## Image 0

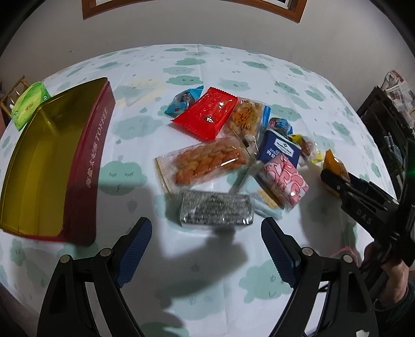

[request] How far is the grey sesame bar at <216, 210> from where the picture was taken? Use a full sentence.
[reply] From the look of it, the grey sesame bar at <216, 210> is 4.8 inches from the camera.
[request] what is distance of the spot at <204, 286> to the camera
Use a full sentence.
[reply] The spot at <204, 286> has a depth from the camera of 4.7 inches.
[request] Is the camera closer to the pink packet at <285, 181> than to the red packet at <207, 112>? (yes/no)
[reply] Yes
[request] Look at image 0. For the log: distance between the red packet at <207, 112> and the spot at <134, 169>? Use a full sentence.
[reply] The vector from the red packet at <207, 112> to the spot at <134, 169> has a length of 4.6 inches.
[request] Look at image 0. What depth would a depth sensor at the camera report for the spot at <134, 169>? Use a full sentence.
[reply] From the lens, the spot at <134, 169> is about 6.6 inches away.
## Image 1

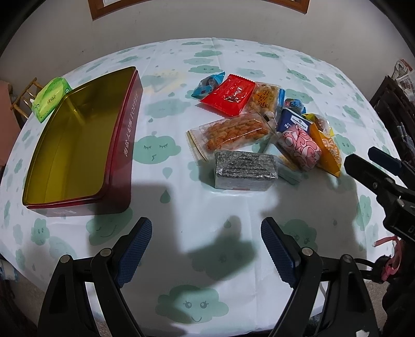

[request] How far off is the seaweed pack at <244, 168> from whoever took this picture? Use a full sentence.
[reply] From the viewpoint of this photo, the seaweed pack at <244, 168> is 5.5 inches away.
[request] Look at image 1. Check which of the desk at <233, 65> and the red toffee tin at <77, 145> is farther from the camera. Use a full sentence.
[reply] Of the desk at <233, 65> and the red toffee tin at <77, 145>, the more remote from the camera is the desk.
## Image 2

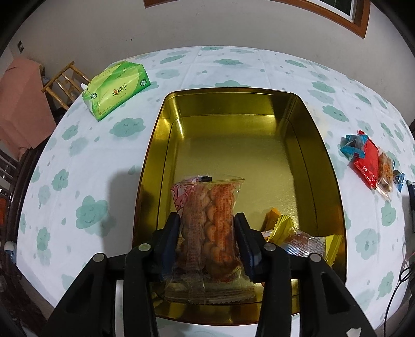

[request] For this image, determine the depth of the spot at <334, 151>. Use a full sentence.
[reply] From where the picture was taken, the spot at <334, 151> is about 7.1 inches away.
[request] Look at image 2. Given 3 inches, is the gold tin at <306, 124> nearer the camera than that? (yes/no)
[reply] No
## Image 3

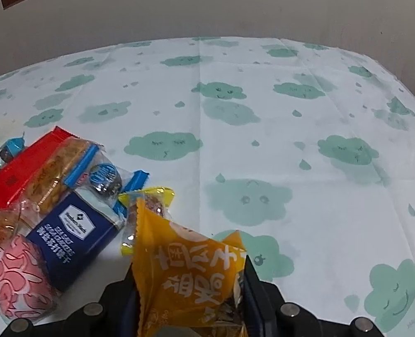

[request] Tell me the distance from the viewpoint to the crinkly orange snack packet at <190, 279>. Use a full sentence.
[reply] The camera sees the crinkly orange snack packet at <190, 279> at a depth of 3.8 inches.
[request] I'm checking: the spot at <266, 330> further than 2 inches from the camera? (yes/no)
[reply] Yes
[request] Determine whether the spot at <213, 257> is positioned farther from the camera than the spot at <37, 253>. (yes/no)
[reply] No
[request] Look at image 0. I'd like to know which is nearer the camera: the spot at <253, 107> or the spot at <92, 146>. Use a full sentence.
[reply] For the spot at <253, 107> versus the spot at <92, 146>, closer to the camera is the spot at <92, 146>.
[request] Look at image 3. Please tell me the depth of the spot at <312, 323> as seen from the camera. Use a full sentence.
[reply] Looking through the camera, the spot at <312, 323> is about 2.6 inches away.
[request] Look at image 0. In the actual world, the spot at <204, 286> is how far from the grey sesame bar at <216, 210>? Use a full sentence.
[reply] The actual distance between the spot at <204, 286> and the grey sesame bar at <216, 210> is close to 2.9 inches.
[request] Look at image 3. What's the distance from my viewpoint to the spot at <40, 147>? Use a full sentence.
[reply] The camera is separated from the spot at <40, 147> by 8.8 inches.
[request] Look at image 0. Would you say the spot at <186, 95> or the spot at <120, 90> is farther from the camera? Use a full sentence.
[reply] Comparing how far the spot at <186, 95> and the spot at <120, 90> are from the camera, the farther is the spot at <120, 90>.
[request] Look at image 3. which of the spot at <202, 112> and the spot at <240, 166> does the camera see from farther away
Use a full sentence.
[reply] Ranking the spot at <202, 112> and the spot at <240, 166> by depth, the farther comes out as the spot at <202, 112>.
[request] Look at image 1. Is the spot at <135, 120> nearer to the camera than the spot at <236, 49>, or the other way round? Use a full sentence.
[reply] Comparing the spot at <236, 49> and the spot at <135, 120>, the smaller distance from the camera belongs to the spot at <135, 120>.
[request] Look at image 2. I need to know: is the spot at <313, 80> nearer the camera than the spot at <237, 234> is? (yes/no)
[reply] No
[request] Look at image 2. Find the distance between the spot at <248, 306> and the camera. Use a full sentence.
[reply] The picture puts the spot at <248, 306> at a depth of 4.4 inches.
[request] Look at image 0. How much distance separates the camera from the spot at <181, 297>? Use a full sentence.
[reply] From the lens, the spot at <181, 297> is about 4.5 inches away.
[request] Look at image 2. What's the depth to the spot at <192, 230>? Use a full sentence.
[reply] The distance from the camera to the spot at <192, 230> is 4.1 inches.
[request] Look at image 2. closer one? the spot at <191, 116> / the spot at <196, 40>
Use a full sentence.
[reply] Depth-wise, of the spot at <191, 116> and the spot at <196, 40>, the nearer is the spot at <191, 116>.
